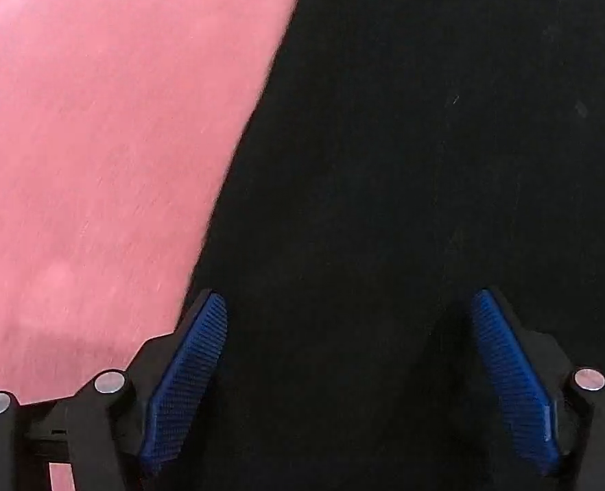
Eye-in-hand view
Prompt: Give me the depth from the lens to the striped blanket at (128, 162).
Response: This image doesn't seem to have a striped blanket in it.

